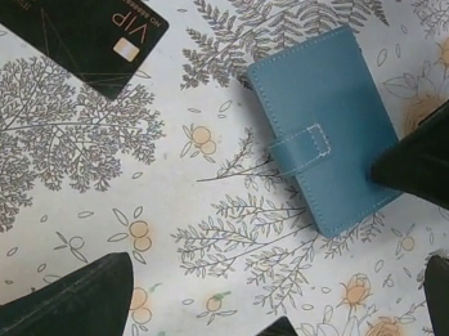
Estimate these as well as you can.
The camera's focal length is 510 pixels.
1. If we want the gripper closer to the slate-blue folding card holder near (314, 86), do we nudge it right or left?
right
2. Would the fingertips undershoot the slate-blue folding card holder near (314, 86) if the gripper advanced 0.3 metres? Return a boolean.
false
